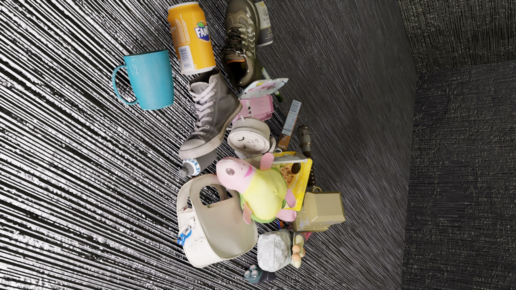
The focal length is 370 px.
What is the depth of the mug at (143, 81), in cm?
69.6
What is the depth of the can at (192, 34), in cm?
79.9
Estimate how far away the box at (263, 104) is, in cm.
101.1
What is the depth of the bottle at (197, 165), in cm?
82.4
